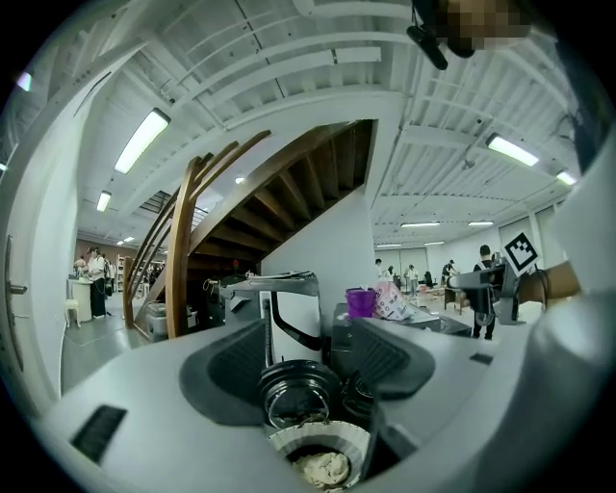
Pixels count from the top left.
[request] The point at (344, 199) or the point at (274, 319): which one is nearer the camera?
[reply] the point at (274, 319)
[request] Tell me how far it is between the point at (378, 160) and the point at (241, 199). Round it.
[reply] 1.5 meters
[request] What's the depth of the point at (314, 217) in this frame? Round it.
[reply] 2.2 meters
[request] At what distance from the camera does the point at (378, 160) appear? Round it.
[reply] 1.4 meters
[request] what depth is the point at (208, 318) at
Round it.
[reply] 1.5 meters
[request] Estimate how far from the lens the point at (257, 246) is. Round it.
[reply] 2.0 meters
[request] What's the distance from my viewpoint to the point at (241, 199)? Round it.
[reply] 1.1 meters
